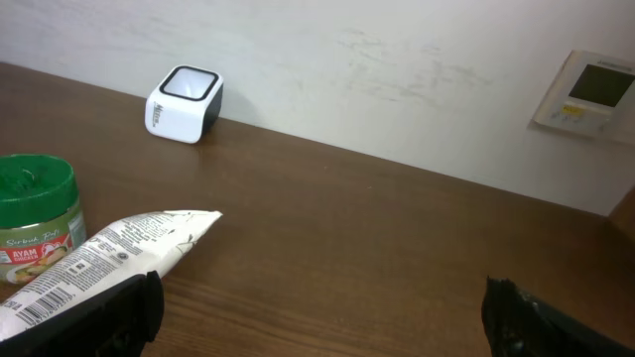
Prompt: i need the depth for the green round lid
Report lengths in meters. Roughly is fine. Number only.
Response: 0.23

Prompt: How far are you from the barcode at (56, 297)? Measure from the fingertips. Report lengths in meters. Roughly is fine. Number only.
Response: 0.20

Prompt: On which side, left or right, of the fingers is the green round lid?
Response: left

